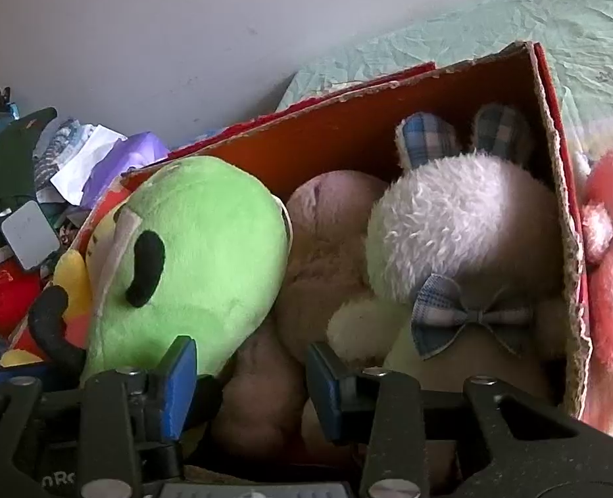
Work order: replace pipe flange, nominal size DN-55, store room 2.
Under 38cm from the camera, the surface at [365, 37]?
No.
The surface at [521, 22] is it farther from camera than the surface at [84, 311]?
Yes.
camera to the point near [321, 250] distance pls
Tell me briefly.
Depth: 22.8cm.
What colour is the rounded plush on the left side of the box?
Bright green
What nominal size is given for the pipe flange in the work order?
DN-55
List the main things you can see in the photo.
Plush toys, a cardboard box, gripper jaws, scattered items, a pale green cloth
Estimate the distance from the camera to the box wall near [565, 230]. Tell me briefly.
Estimated at 12.1cm.
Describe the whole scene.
Several soft toys are packed into an open cardboard box, with black gripper parts in front of it. Assorted items are piled up to the left of the box, and a pale green cloth lies behind it. A plain wall fills the upper left of the background.
